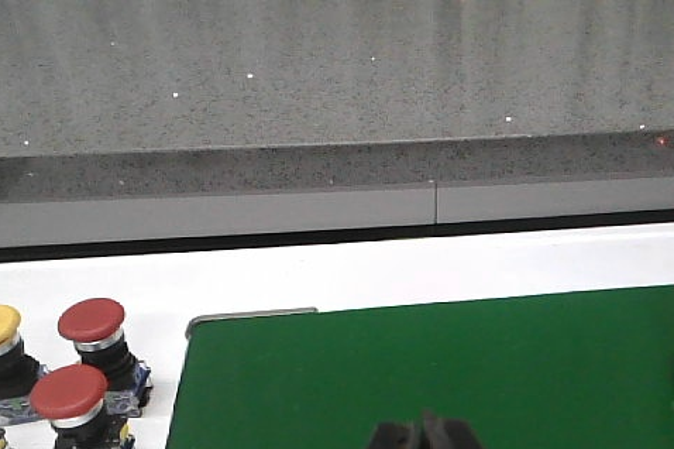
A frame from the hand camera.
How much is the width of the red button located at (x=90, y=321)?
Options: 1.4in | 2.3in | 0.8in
1.4in
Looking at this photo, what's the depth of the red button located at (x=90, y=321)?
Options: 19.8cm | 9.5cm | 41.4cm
41.4cm
